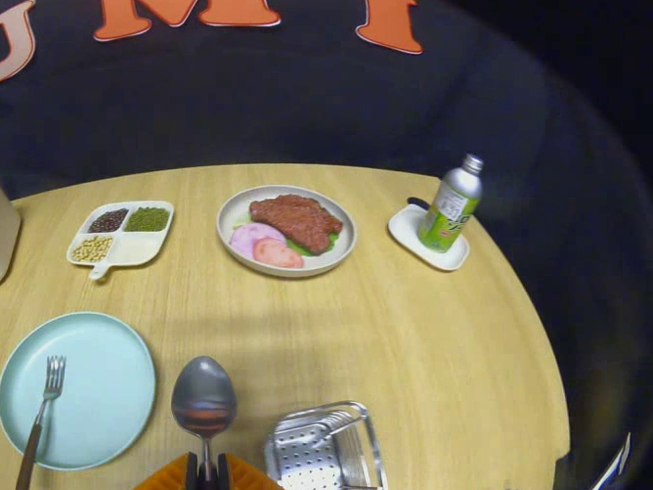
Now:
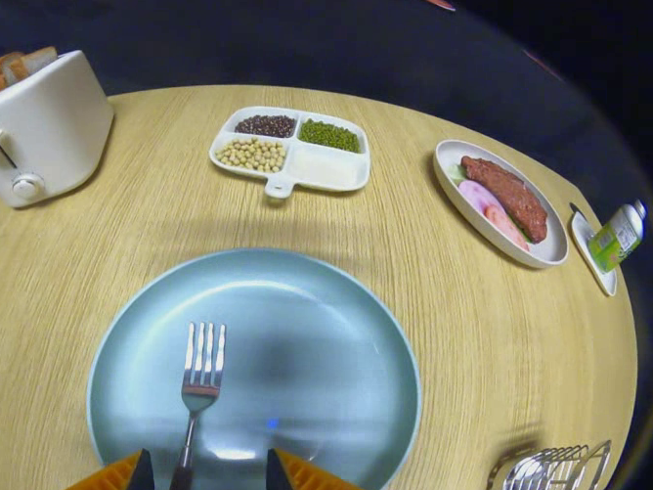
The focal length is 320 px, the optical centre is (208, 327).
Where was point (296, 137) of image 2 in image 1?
[122, 228]
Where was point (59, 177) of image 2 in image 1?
out of view
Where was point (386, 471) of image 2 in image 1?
[143, 429]
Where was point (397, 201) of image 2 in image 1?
[184, 259]
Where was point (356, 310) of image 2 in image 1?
[127, 341]
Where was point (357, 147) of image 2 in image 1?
[163, 224]
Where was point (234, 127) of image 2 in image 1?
[88, 228]
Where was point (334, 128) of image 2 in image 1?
[153, 211]
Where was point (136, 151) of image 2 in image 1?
[31, 252]
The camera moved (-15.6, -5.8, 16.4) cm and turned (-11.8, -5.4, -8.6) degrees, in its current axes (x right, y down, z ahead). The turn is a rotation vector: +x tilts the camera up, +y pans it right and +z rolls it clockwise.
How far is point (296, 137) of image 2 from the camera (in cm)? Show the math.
Same point in image 1: (122, 228)
Lens distortion: too large to triangulate
Depth by eye ≈ 27.8 cm
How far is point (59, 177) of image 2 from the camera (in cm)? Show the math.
Same point in image 1: out of view, so can't triangulate
Depth by eye ≈ 27.8 cm
